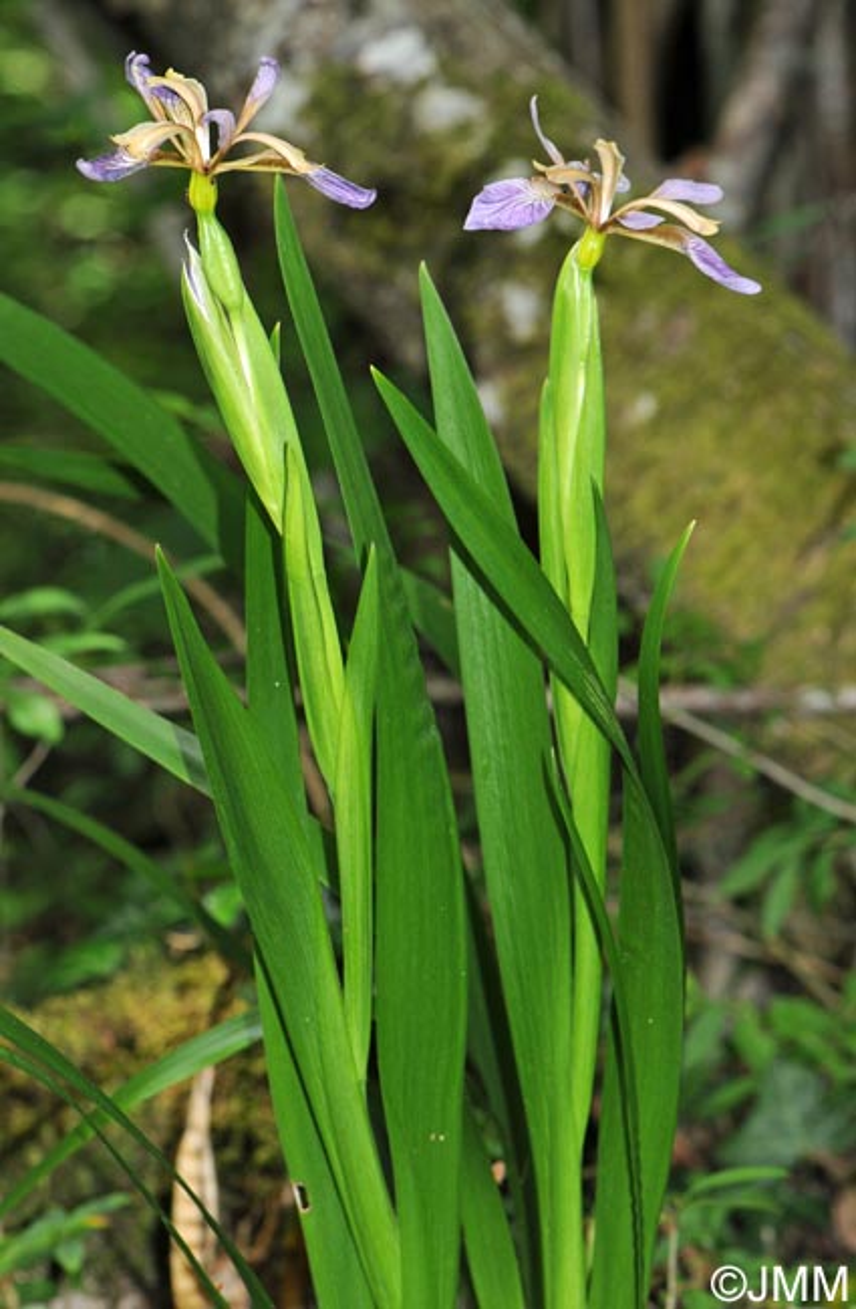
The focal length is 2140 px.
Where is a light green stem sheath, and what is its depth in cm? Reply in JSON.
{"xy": [573, 587], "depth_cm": 58.5}
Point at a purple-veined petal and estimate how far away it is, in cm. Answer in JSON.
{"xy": [510, 206], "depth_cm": 55.2}
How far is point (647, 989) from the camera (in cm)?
59.2
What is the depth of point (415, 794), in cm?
57.6
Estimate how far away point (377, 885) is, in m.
0.581
